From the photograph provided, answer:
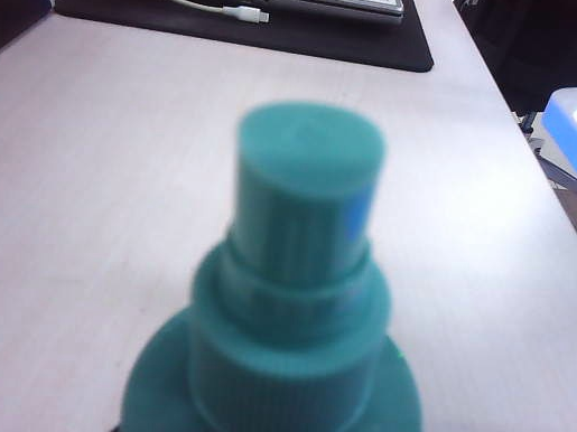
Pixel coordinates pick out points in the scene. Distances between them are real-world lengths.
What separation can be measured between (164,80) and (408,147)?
0.140m

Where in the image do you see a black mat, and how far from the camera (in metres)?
[287,25], 0.353 metres

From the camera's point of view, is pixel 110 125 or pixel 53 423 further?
pixel 110 125

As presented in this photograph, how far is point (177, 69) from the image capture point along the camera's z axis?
0.986ft

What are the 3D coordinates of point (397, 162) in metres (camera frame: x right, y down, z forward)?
(0.054, -0.026, 0.249)

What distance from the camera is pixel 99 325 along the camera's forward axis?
0.165 meters

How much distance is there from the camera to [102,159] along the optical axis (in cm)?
23.0

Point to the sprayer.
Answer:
(299, 294)

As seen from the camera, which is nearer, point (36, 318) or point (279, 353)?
point (279, 353)

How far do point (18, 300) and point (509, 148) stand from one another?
0.777 ft

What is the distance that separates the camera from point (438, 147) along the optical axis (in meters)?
0.263

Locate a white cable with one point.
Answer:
(245, 13)

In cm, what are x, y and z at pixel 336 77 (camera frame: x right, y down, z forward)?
(3.0, -8.5, 31.3)

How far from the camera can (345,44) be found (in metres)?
0.341

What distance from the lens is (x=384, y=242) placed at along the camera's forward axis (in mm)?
205

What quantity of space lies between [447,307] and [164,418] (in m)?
0.133

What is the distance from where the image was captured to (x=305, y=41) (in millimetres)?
337

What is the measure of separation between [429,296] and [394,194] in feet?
0.197

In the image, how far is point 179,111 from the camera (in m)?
0.266

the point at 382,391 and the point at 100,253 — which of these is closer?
the point at 382,391
